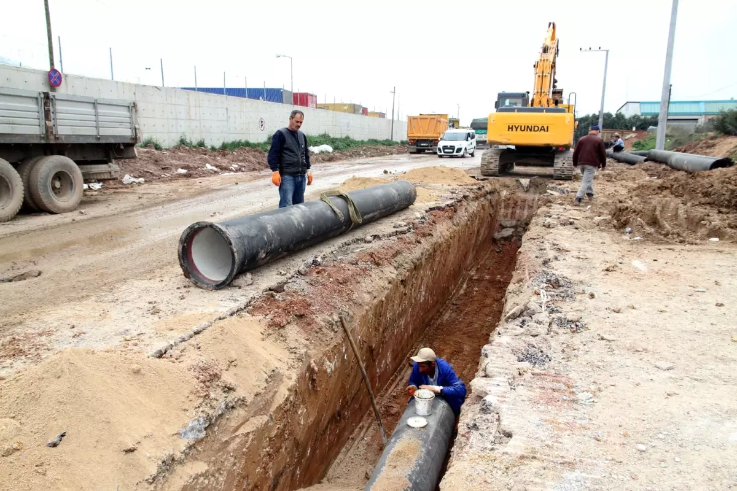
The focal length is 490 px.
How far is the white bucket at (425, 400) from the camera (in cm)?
439.5
